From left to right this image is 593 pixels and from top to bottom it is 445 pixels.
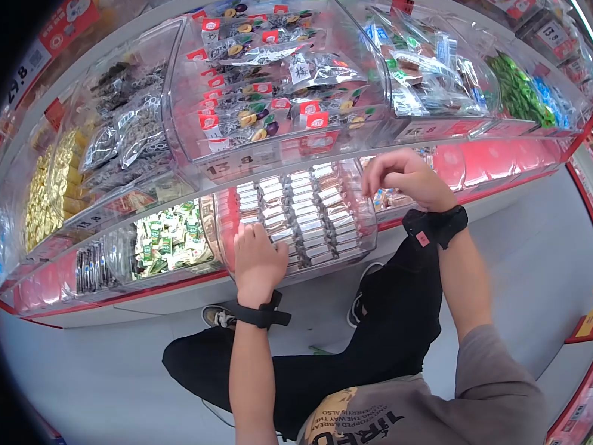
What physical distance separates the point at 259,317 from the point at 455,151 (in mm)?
595

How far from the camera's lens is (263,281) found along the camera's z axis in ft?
1.019

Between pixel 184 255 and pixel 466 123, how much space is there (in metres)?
0.590

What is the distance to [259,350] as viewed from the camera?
0.286 meters

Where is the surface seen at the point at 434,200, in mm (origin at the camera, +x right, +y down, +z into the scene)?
(174, -29, 253)

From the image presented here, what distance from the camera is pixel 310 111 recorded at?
24.2cm

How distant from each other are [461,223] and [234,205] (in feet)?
1.416

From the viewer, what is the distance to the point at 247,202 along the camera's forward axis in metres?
0.490

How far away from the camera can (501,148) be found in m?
0.546

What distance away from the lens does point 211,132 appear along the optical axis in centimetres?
25.9

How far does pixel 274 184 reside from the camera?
0.471 metres

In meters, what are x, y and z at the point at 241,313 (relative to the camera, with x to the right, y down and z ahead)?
(-0.082, 0.128, 0.303)

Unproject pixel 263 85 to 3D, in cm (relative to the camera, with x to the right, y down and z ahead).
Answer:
(-5.0, -18.1, 26.6)

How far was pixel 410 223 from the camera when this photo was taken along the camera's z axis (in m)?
0.281

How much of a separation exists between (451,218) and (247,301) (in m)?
0.302

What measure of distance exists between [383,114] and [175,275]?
1.472ft

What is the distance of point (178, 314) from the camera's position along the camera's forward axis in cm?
79.4
